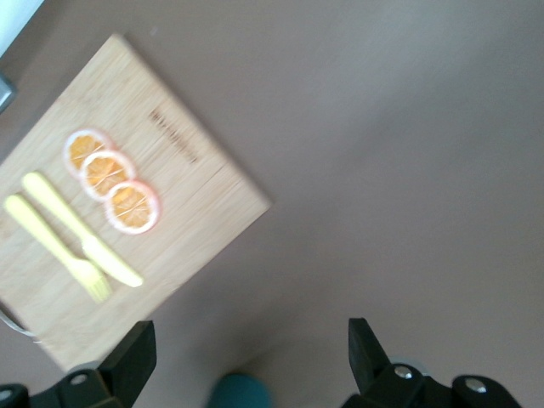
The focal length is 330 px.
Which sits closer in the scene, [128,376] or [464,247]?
[128,376]

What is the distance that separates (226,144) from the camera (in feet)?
1.13

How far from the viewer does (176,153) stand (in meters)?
0.34

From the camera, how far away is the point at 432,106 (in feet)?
1.03

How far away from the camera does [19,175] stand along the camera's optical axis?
0.36 m

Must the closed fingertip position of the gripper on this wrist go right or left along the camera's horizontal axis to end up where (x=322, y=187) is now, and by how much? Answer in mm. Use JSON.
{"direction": "right", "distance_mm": 61}

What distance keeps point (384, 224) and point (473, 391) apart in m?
0.25

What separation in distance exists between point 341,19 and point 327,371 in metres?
0.37

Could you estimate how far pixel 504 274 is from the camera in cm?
33.0

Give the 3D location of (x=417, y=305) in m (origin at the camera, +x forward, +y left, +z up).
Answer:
(0.346, -0.152, -0.106)

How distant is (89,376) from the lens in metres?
0.10

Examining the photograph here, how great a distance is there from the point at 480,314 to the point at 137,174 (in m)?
0.39

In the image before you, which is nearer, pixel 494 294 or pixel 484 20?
pixel 484 20

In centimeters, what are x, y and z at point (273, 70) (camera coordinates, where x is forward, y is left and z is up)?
(32.6, 0.1, 13.5)

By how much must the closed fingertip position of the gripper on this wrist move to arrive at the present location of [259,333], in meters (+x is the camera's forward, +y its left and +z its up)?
(0.209, 0.006, -0.086)

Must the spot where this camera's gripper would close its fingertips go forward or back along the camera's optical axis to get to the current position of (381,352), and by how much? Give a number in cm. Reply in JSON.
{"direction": "back", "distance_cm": 4.5}

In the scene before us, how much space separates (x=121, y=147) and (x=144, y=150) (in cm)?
2.4

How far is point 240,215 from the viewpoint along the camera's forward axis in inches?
13.39

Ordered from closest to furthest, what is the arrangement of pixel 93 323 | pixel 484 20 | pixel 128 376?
pixel 128 376
pixel 484 20
pixel 93 323

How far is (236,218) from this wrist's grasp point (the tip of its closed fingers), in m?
0.18

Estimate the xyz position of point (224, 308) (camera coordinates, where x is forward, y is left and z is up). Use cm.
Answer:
(37.3, 5.6, -11.7)

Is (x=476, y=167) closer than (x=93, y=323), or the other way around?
(x=476, y=167)

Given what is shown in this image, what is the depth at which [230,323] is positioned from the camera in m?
0.38

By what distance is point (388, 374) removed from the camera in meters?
0.10

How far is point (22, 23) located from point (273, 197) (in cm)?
32.7

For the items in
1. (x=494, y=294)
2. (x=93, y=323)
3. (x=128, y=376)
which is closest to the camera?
(x=128, y=376)

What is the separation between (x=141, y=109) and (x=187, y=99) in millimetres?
47
